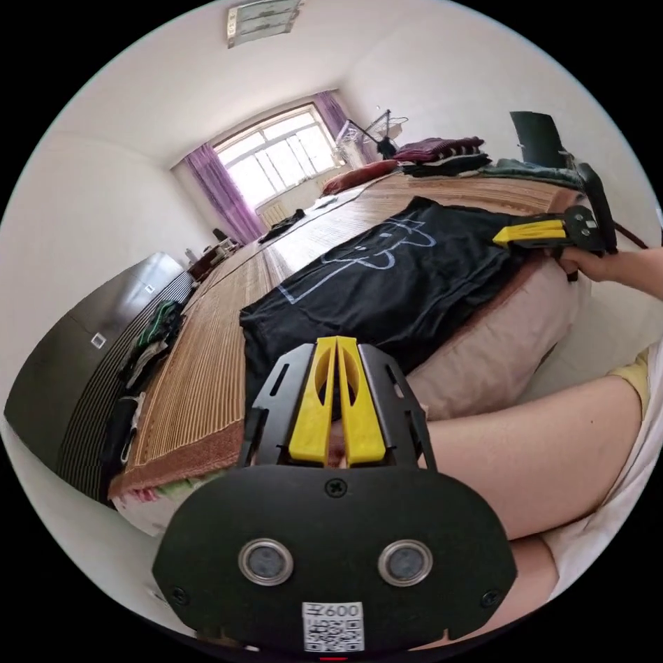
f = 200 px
Input: Find which of point (367, 257) and point (257, 202) lies farther from the camera.
Output: point (257, 202)
Input: Point (178, 278) is how far from the camera (cm)?
Output: roughly 217.1 centimeters
Input: what depth is point (355, 277) at
Measure in cm.
Output: roughly 47.6 centimeters
